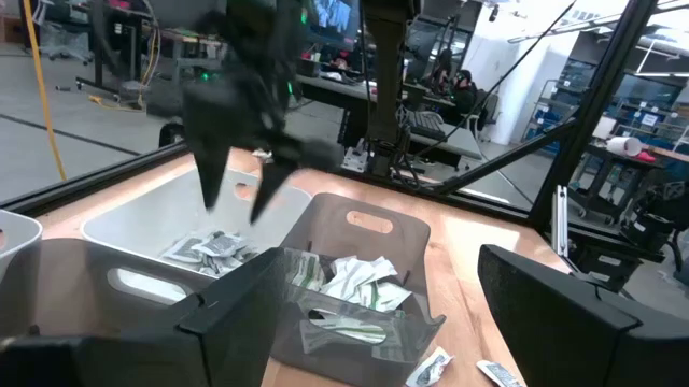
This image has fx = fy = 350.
| the grey bin @ (360, 363) depth along approach from fingertips (cm) | 12 |
| the grey bin @ (360, 363) in-plane gripper correction (cm; count left and down as positive) | 0, 16 |
